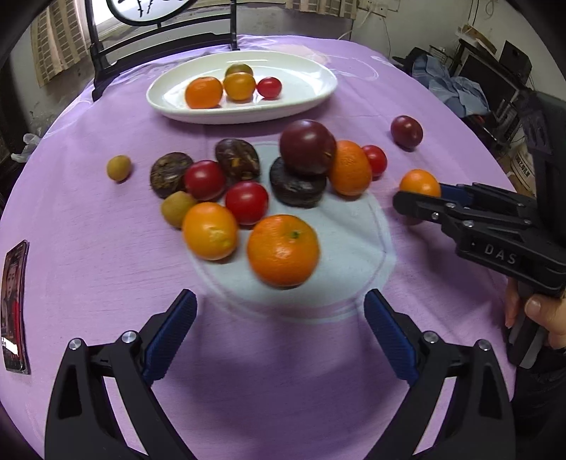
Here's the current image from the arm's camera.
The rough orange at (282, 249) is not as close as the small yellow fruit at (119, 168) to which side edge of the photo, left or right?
left
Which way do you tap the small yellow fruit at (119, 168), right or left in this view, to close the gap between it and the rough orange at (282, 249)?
right
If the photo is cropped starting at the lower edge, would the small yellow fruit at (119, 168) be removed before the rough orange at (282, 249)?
no
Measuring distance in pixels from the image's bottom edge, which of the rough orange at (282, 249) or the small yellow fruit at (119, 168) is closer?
the rough orange
